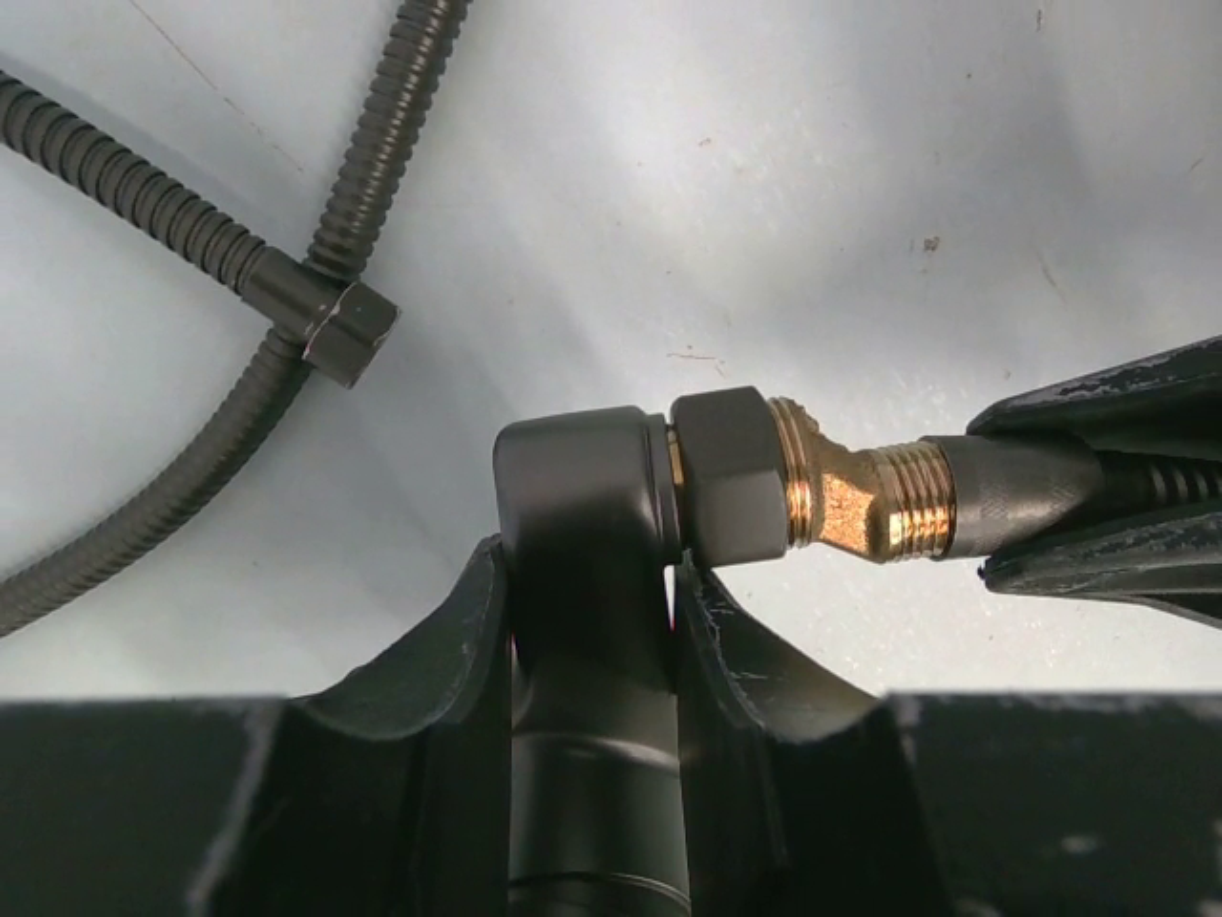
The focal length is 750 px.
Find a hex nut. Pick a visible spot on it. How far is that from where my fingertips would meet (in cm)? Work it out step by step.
Where the fingertips would meet: pixel (608, 553), depth ≈ 14.9 cm
Hex nut: pixel (736, 516), depth ≈ 11.4 cm
Ahead = object depth - fingertip depth = 11.4 - 14.9 = -3.5 cm
Right of the fingertips ≈ 2.0 cm
Down from the fingertips ≈ -1.0 cm
Total distance = √(ahead² + right² + down²) = √((-3.5)² + 2.0² + (-1.0)²) = 4.2 cm
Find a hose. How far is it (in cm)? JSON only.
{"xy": [41, 128], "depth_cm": 15.5}
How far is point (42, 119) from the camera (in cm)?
15.5
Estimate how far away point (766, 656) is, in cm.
9.1
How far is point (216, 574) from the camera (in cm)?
21.3
